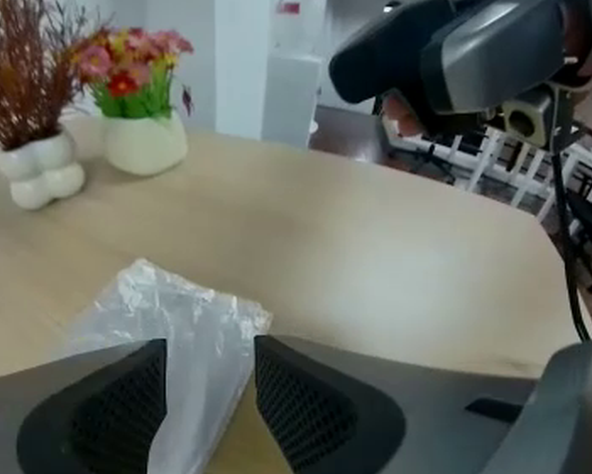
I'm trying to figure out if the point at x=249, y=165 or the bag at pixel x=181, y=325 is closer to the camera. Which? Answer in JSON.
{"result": "bag at pixel x=181, y=325"}

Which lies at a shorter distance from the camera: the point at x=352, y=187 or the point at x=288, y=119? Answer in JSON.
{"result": "point at x=352, y=187"}

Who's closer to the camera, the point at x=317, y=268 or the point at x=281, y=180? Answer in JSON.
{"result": "point at x=317, y=268"}

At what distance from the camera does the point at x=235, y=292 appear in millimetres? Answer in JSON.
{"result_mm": 193}

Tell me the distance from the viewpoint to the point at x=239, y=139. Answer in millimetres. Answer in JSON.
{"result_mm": 418}

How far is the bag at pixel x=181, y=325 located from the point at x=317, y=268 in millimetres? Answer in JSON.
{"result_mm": 122}

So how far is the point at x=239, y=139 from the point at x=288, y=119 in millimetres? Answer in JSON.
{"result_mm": 1088}

